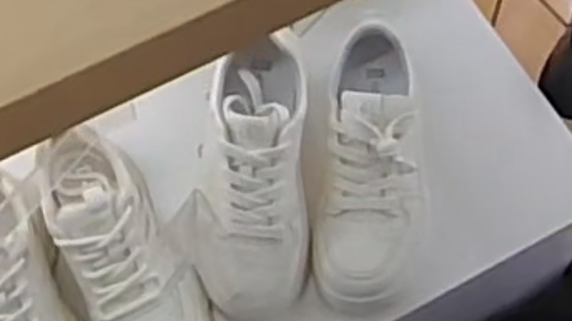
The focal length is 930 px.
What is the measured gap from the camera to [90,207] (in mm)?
705

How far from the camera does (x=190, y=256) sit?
29.94 inches

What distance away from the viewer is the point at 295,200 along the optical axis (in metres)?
0.739

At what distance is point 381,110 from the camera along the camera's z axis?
0.733 meters

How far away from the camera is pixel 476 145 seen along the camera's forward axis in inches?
32.04

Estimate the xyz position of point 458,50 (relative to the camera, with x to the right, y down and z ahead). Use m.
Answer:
(0.152, -0.097, 0.820)

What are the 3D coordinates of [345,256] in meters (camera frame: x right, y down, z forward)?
(0.048, 0.078, 0.753)

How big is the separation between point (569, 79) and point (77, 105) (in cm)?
57.3

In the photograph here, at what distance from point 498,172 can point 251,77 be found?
23.2cm

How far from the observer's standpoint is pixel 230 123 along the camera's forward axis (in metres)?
0.712

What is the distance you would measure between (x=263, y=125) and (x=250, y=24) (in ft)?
0.972

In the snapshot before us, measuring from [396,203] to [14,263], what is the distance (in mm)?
300

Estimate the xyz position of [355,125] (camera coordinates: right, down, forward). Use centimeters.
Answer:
(5.5, -2.8, 74.0)

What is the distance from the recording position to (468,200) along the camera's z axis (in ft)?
2.639

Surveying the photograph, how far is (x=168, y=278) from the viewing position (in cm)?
73.5

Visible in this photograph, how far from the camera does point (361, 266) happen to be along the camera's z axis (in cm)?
75.0
